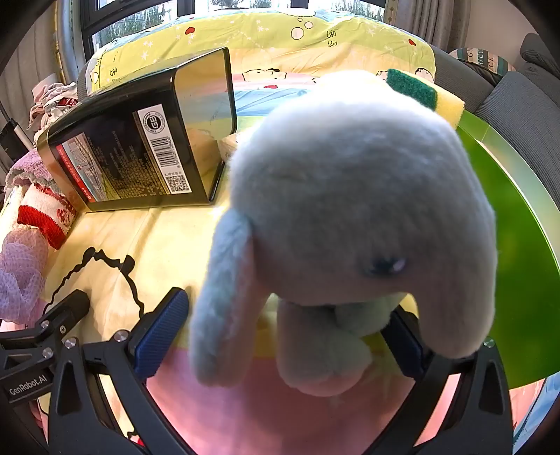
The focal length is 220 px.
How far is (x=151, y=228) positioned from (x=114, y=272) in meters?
0.04

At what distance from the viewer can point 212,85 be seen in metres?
0.12

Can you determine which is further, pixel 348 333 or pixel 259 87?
pixel 259 87

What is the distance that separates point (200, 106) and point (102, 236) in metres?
0.12

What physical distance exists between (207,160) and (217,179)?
0.070 feet

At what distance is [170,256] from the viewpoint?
0.12 metres

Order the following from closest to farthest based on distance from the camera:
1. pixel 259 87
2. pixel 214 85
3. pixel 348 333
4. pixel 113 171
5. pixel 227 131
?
pixel 348 333, pixel 113 171, pixel 214 85, pixel 227 131, pixel 259 87

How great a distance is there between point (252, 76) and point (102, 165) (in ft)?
1.21

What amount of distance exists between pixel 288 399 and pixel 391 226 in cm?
8.5

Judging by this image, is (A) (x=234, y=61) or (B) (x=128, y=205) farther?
(A) (x=234, y=61)

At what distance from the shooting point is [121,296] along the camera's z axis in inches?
3.89

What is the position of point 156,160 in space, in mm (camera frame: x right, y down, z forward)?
(-68, -38, 100)

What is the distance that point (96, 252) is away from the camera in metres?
0.12

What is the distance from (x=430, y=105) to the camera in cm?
8.6

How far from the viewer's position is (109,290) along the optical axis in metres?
0.10

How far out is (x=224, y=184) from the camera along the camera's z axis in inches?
6.09

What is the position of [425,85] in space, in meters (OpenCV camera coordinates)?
(0.086, -0.085, 0.084)

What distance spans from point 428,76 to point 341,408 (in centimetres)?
67.8

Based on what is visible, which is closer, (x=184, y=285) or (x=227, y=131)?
(x=184, y=285)

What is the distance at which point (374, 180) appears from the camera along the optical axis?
0.04m

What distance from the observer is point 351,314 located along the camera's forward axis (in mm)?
69

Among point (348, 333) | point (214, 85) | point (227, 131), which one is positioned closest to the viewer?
point (348, 333)

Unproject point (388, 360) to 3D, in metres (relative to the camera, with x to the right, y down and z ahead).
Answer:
(0.053, 0.065, 0.082)
